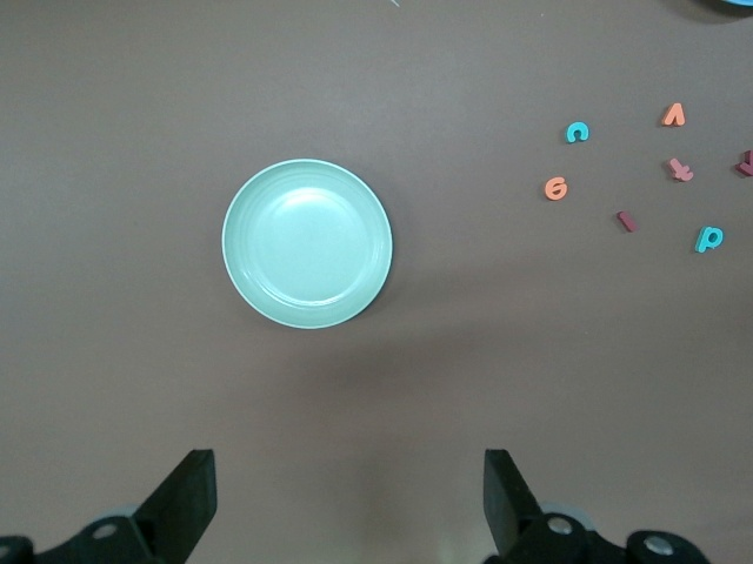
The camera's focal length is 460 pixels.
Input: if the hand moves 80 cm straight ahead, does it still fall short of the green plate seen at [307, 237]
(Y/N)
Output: N
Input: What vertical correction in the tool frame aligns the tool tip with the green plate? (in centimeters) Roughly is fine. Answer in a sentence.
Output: Nudge it 9 cm up.
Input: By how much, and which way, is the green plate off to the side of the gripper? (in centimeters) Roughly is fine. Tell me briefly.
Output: Close to 8 cm left.
